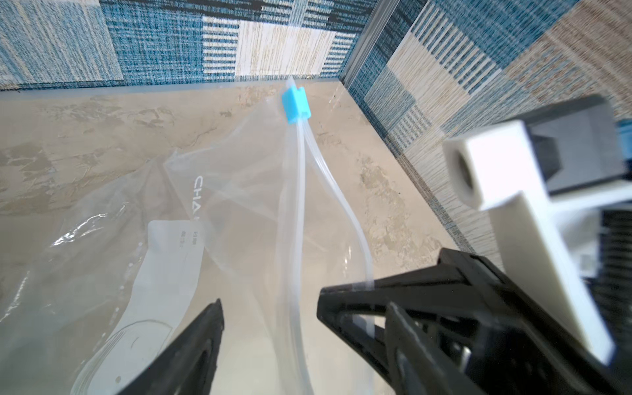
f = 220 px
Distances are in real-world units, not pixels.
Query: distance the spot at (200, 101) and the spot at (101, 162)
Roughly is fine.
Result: 190 mm.
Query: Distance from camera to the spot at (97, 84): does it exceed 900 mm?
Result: No.
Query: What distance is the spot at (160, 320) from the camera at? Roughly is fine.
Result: 260 mm.
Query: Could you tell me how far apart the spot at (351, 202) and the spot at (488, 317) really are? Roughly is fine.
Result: 359 mm.
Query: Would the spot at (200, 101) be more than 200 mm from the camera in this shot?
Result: Yes.
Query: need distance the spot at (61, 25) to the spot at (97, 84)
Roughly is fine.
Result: 90 mm.
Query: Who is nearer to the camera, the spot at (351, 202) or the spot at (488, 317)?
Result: The spot at (488, 317).
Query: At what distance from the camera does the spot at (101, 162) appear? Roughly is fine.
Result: 316 mm.
